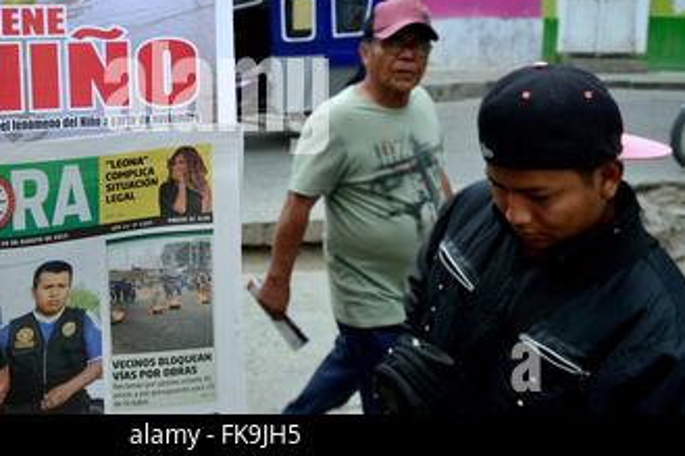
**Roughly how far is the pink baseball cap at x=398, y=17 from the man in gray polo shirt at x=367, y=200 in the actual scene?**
0.49 m.

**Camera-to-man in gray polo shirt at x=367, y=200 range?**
3.04 m.

